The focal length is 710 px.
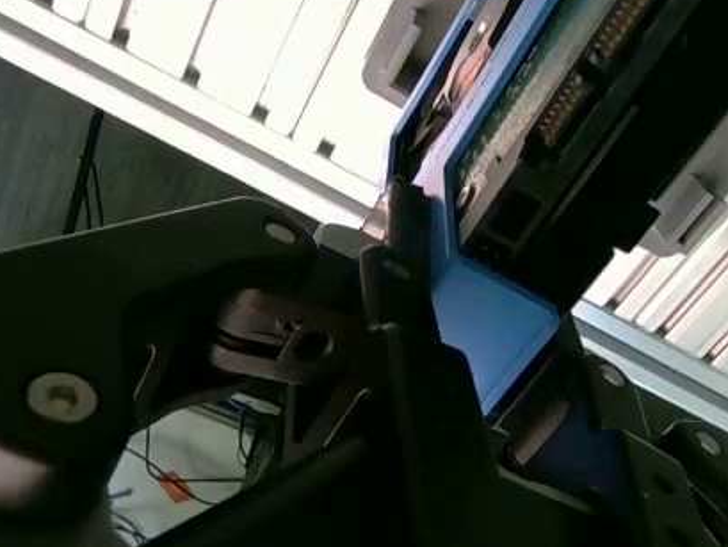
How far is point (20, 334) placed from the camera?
76mm

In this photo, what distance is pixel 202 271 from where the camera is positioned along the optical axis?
0.097 m

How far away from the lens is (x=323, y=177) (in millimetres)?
408

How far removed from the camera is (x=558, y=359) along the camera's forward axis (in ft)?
0.428

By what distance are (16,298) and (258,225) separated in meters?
0.039

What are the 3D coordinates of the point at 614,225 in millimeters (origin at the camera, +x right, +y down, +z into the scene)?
(43, -8, 120)

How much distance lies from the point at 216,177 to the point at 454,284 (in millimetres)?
1203

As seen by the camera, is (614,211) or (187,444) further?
(187,444)

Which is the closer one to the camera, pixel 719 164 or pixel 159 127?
pixel 719 164

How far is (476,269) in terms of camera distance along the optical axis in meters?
0.127

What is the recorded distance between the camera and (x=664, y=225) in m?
0.379

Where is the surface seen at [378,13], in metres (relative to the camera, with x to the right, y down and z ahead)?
(0.008, -0.130, 0.361)

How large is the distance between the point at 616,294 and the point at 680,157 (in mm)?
331

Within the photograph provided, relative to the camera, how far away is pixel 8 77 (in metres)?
1.243

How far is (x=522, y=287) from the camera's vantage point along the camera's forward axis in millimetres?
129

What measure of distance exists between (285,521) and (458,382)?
3.2 centimetres

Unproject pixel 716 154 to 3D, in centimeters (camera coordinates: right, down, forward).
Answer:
(19.0, -6.4, 36.9)

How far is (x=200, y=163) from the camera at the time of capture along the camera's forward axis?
1.279 metres

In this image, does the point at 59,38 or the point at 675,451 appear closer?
the point at 675,451

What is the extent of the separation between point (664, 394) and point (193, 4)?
1.210 feet

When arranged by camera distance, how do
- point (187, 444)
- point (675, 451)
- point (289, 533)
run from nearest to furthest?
1. point (289, 533)
2. point (675, 451)
3. point (187, 444)

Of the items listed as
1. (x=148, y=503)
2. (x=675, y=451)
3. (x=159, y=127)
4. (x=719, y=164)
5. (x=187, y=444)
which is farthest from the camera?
(x=148, y=503)

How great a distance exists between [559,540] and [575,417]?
37 millimetres
